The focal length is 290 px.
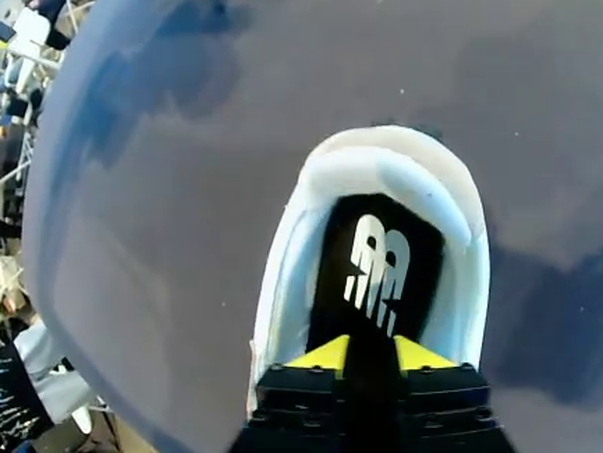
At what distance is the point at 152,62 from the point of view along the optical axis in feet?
0.85

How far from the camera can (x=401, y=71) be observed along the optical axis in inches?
6.71

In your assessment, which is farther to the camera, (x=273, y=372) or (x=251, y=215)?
(x=251, y=215)

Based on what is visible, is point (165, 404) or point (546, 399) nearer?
point (546, 399)

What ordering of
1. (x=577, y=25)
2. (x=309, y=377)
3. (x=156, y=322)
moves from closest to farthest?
(x=309, y=377)
(x=577, y=25)
(x=156, y=322)

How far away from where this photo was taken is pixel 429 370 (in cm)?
8.1

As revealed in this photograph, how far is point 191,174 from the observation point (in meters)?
0.23

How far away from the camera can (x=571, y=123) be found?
0.13 meters

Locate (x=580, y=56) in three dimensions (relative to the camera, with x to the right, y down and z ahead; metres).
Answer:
(0.202, -0.139, 0.118)

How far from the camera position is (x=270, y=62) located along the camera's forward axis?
8.06 inches

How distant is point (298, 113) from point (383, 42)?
0.08 metres

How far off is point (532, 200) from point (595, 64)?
0.14 metres

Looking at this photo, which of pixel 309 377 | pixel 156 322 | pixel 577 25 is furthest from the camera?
pixel 156 322

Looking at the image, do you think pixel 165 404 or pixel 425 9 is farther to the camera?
pixel 165 404

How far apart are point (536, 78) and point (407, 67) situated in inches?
3.77

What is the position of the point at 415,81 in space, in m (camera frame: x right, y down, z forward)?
(0.071, -0.098, 0.167)

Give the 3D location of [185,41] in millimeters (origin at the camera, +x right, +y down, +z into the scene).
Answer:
(-131, -184, 242)

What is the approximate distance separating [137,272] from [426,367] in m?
0.27

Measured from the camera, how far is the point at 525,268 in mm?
143

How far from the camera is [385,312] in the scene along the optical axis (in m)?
0.13

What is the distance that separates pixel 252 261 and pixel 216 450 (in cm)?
22.1

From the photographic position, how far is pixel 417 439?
2.18 inches

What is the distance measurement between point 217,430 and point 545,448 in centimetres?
30.3
